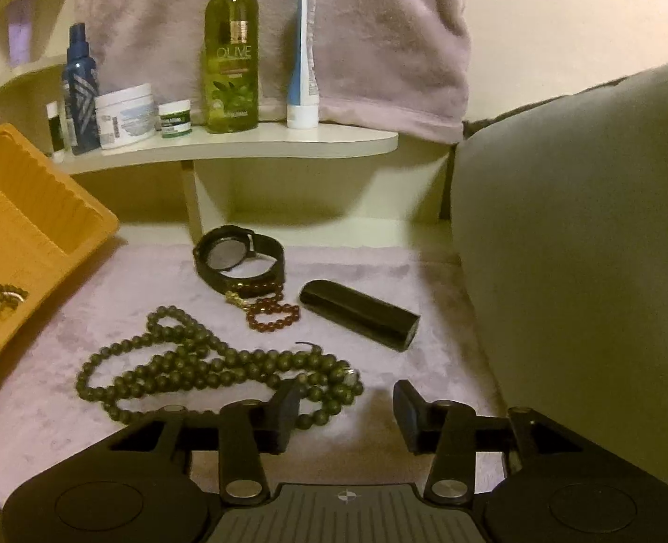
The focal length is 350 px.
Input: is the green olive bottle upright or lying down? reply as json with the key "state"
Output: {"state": "upright"}
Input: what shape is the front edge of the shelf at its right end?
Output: it curves round into a rounded end.
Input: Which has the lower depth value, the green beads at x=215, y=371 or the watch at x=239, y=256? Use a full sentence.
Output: For the green beads at x=215, y=371 versus the watch at x=239, y=256, closer to the camera is the green beads.
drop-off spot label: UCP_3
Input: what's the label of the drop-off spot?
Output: UCP_3
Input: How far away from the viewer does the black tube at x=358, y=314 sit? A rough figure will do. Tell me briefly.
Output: The black tube at x=358, y=314 is at a depth of 215mm.
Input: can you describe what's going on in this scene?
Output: a black two-jawed gripper is reaching over a pale pinkish cloth with some personal items on it, like beads and a watch. behind them is a small shelf with bottles and jars, with an orange tray on the left and a big grey cushion-like thing on the right.
